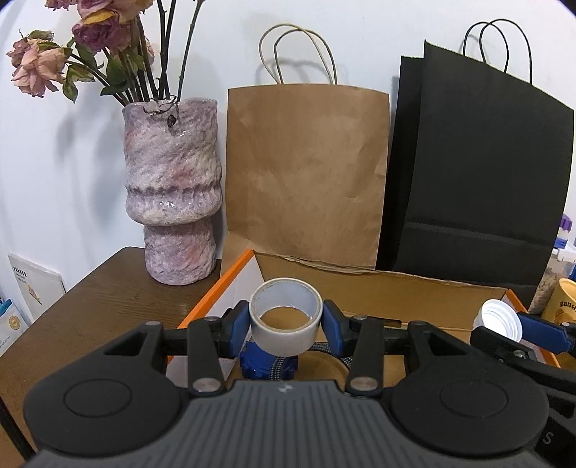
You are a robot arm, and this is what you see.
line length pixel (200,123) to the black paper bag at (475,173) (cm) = 31.6
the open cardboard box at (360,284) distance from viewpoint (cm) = 29.6
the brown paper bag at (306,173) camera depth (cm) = 31.1
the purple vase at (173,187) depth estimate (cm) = 28.4
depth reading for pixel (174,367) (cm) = 15.7
